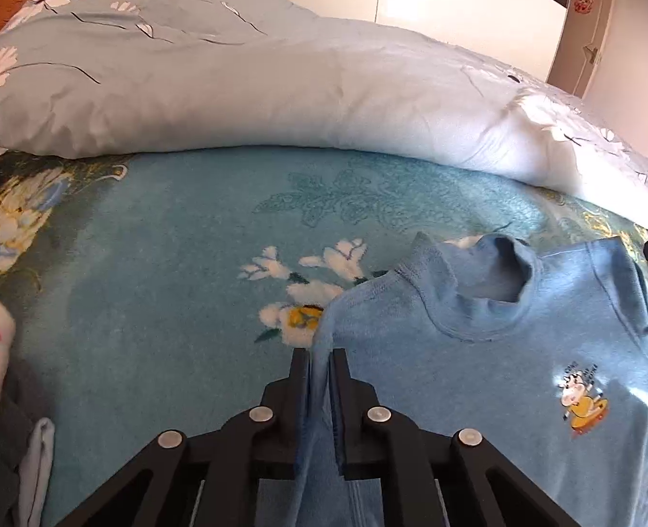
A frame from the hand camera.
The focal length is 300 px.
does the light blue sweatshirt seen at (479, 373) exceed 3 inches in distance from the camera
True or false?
True
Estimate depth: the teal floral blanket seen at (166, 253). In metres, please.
About 0.203 metres
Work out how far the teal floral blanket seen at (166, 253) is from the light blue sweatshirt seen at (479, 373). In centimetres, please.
About 23.1 centimetres
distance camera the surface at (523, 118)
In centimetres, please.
About 28.4 centimetres
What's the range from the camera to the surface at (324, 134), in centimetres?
About 27.3 centimetres
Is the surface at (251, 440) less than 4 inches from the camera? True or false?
True
